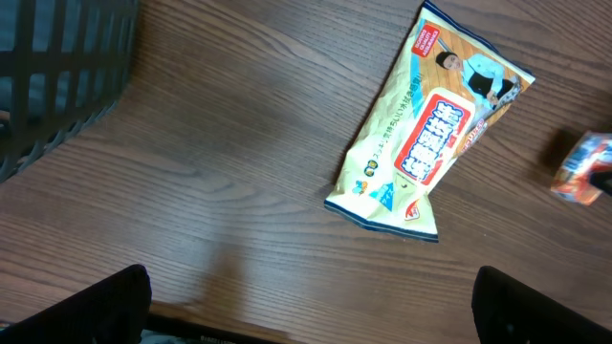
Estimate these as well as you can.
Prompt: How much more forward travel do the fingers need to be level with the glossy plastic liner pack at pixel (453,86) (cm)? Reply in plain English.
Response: The gripper's remaining advance to be level with the glossy plastic liner pack at pixel (453,86) is 23.8 centimetres.

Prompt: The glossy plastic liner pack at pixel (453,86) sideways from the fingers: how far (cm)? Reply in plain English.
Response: Measured sideways from the fingers, the position of the glossy plastic liner pack at pixel (453,86) is 14.3 centimetres right.

